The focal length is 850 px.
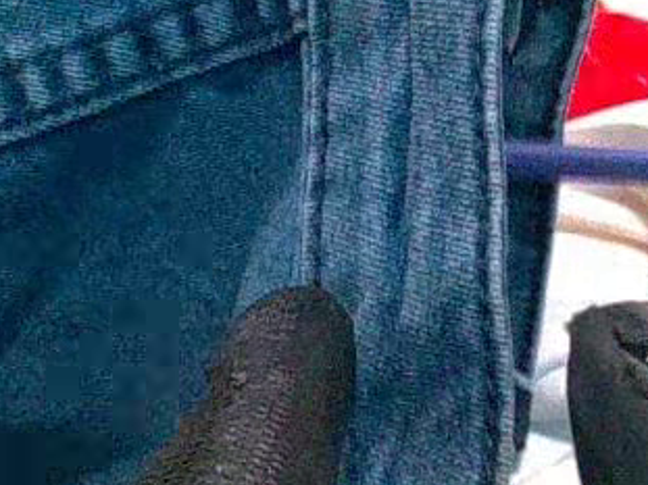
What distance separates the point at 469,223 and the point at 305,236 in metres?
0.03

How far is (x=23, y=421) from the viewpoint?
0.438 ft

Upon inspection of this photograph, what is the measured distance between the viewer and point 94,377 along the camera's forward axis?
0.13 meters

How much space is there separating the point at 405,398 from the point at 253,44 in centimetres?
5.5

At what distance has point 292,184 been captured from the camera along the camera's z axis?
0.401 feet

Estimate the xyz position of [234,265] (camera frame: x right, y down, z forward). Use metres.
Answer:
(-0.014, 0.003, 0.126)

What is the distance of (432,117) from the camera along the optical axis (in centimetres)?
10.1

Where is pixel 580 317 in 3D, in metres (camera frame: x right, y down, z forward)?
(0.028, 0.008, 0.092)

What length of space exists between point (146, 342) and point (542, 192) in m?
0.06

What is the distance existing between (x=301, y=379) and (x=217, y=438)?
12mm

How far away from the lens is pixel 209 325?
0.419 ft

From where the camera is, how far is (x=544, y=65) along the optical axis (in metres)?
0.11

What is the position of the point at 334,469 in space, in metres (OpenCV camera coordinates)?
(0.001, 0.022, 0.081)

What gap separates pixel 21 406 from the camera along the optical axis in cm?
13.3

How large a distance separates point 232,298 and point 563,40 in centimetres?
6.0

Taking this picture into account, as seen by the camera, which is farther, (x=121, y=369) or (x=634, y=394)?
(x=121, y=369)

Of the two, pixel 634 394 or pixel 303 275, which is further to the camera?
pixel 303 275

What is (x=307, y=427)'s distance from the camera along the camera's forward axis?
2.94 inches

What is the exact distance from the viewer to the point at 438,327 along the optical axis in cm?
9.7

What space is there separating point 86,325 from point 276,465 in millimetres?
70

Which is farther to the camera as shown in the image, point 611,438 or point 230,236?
point 230,236
